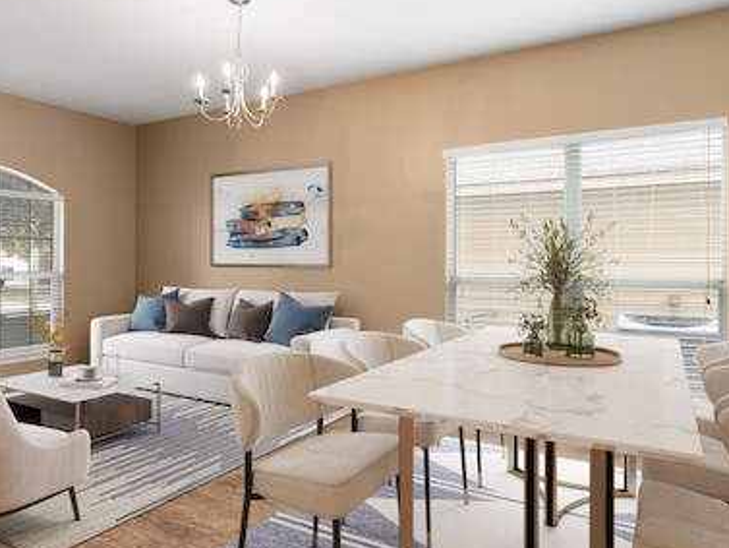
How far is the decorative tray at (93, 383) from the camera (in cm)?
372.5
